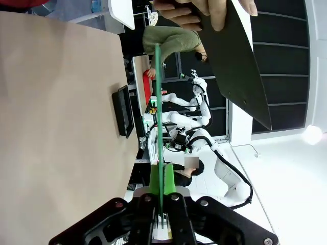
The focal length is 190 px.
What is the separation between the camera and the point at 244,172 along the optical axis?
3868 mm

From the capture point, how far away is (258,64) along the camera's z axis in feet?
13.943

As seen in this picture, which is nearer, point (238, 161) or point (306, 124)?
point (238, 161)

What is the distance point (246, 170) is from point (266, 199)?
3.210 ft

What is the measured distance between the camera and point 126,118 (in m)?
0.754

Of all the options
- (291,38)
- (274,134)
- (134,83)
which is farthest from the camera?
(274,134)

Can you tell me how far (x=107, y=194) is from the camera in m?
0.505

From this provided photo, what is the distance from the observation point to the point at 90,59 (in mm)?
463

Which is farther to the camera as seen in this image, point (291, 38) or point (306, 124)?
point (306, 124)

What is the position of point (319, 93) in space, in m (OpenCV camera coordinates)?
(4.554, -0.920, 3.927)

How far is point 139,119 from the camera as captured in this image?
1.831 m

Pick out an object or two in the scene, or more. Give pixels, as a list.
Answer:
- PCB (158, 102)

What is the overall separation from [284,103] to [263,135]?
1.159 m

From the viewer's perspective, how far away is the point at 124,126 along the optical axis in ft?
2.212

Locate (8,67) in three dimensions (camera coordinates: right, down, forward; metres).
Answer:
(-0.211, -0.078, 0.181)

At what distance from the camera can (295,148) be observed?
4226 mm

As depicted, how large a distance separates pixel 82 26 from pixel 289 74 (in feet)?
18.198

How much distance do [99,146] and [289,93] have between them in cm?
566.1
